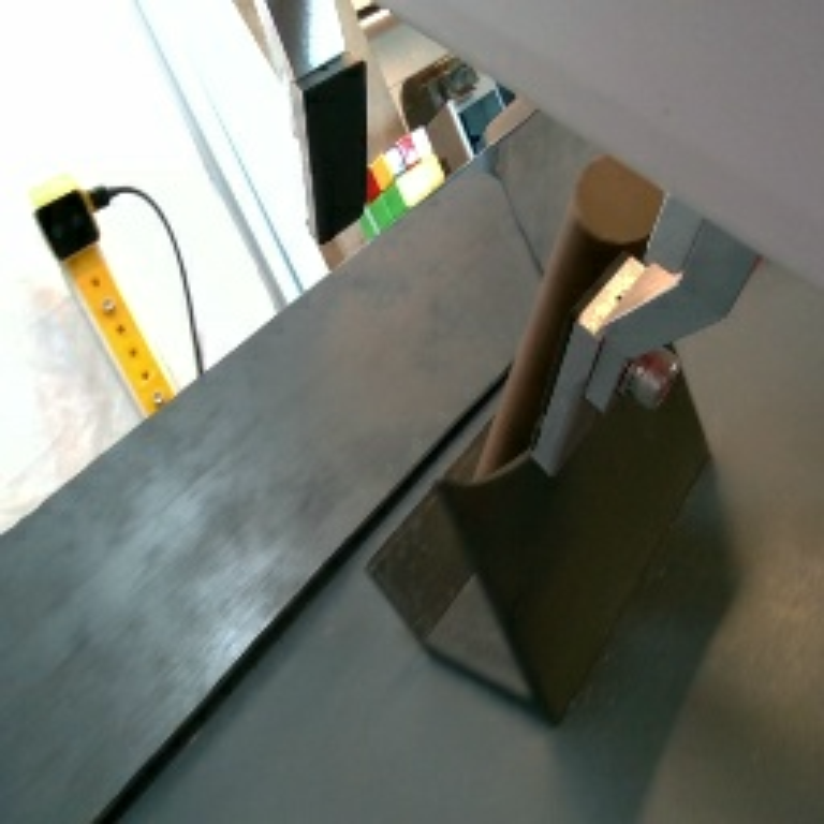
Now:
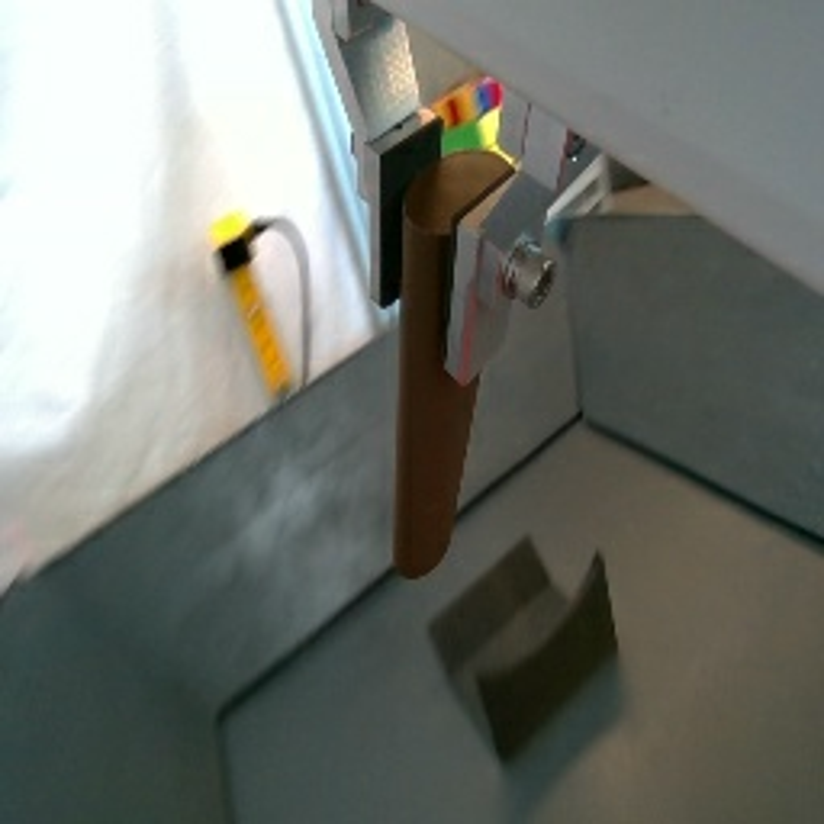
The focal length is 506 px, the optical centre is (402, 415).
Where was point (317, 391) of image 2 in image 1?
[201, 382]
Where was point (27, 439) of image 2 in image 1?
out of view
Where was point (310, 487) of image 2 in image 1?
[194, 497]
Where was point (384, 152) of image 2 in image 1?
moved
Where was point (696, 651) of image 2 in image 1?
out of view
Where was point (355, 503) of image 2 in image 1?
[263, 497]
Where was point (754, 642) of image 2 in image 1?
out of view
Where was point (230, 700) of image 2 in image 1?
out of view
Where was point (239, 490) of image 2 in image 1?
[86, 529]
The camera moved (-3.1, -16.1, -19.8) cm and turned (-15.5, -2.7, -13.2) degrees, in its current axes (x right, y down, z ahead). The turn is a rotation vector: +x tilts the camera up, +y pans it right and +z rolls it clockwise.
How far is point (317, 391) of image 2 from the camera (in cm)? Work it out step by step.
Match in image 1: (201, 382)
Lens distortion: small
Without the rotation = (201, 382) rotated by (15.5, 2.7, 13.2) degrees = (245, 195)
Disparity in y = 195 − 391 = -196 px
Pixels from centre = 195 − 415 = -220 px
Depth = (focal length × move down − pixels from centre × move ahead) ÷ disparity = (506 × (-16.1) − (-220) × (-19.8)) ÷ (-196) = (-8146.6 − 4356) ÷ (-196) = -12502.6 ÷ (-196) = 63.8 cm
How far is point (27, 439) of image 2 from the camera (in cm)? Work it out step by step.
Match in image 1: out of view, so can't triangulate
Estimated depth ≈ 60.0 cm
